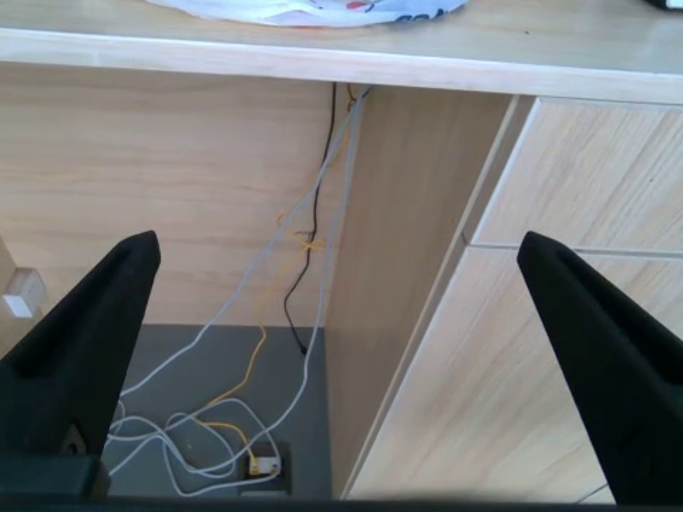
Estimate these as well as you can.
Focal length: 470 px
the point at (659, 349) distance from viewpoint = 9.3 centimetres
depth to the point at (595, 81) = 27.8 centimetres
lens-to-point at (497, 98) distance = 32.2 centimetres
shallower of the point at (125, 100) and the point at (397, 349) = the point at (397, 349)
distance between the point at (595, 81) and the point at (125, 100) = 73.9 centimetres
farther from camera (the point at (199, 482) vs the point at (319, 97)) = the point at (199, 482)
